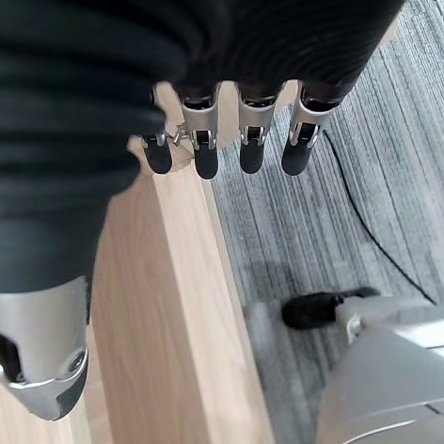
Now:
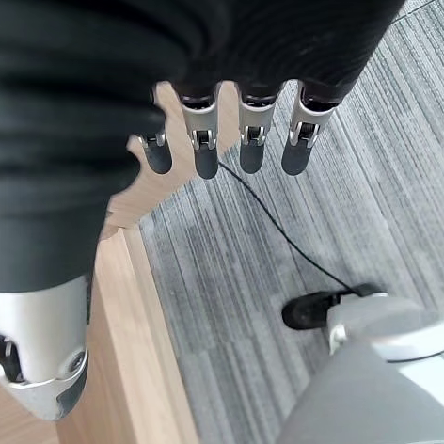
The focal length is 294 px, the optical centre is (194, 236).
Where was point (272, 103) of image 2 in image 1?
on the gripper
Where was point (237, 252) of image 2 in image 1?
[326, 195]
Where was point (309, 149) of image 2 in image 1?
on the gripper
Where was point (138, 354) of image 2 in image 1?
[209, 295]
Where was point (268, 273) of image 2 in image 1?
[362, 219]
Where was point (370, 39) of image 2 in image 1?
on the gripper
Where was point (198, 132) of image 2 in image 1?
on the gripper
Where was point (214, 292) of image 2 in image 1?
[295, 237]
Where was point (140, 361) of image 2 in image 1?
[210, 303]
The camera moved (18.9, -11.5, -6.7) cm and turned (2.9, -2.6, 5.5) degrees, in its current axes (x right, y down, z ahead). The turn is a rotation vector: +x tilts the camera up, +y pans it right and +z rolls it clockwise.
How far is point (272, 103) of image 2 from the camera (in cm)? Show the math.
Match in image 1: it moves with the camera, so can't triangulate
Estimated depth: about 14.1 cm
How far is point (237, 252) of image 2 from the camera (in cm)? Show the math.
Match in image 1: (326, 195)
Lens distortion: small
Corrected for the turn = (326, 195) rotated by (-2.9, 2.6, -5.5) degrees = (337, 196)
Shift in x = 337 - 237 = 100 px
Pixels from centre = 337 - 194 = 143 px
Depth = (focal length * move right - pixels from centre * move ahead) / shift = (294 * 18.9 - 143 * (-6.7)) / 100 = (5556.6 - (-958.1)) / 100 = 6514.7 / 100 = 65.1 cm
